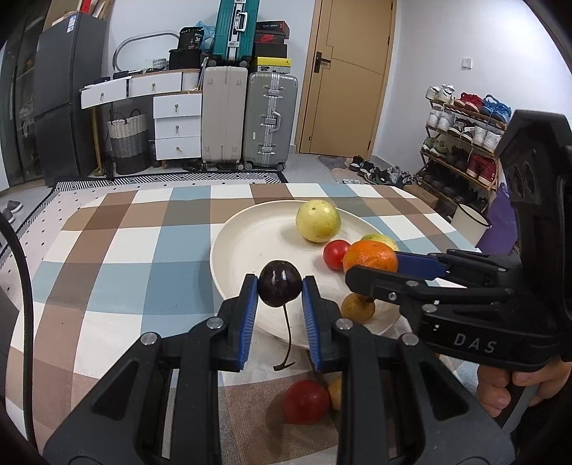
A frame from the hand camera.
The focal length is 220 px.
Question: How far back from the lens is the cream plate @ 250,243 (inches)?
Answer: approx. 10.5 in

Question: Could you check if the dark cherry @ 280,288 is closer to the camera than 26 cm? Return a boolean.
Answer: true

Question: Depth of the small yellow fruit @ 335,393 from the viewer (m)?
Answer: approx. 0.118 m

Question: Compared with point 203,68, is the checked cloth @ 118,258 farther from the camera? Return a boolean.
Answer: false

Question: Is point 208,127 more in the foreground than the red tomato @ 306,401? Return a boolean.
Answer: false

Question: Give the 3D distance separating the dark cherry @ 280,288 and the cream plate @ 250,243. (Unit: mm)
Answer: approx. 150 mm

